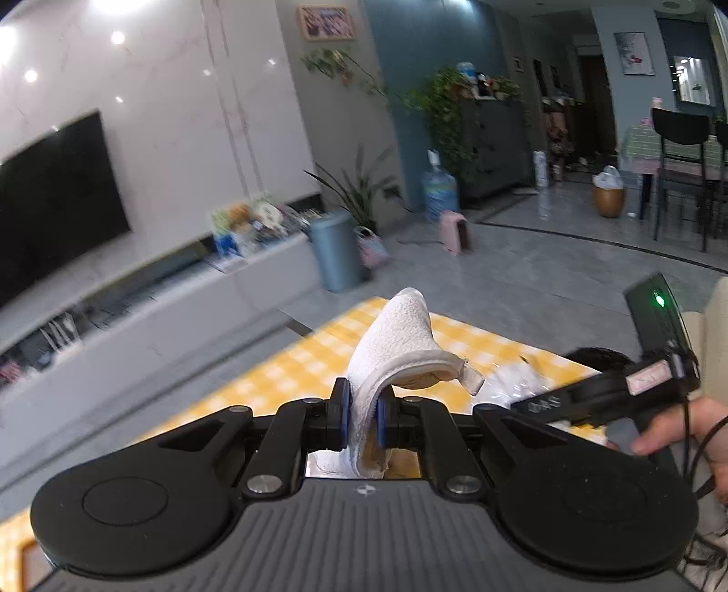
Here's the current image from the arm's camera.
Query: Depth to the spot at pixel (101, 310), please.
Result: 136.9 centimetres
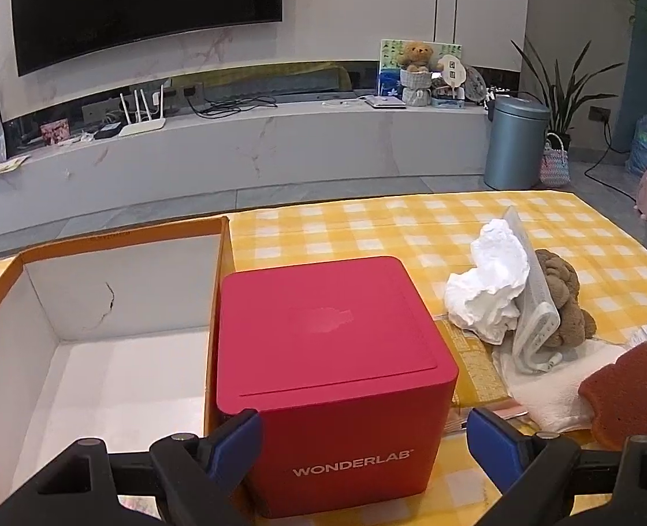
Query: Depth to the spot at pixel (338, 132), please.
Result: 164.6 centimetres
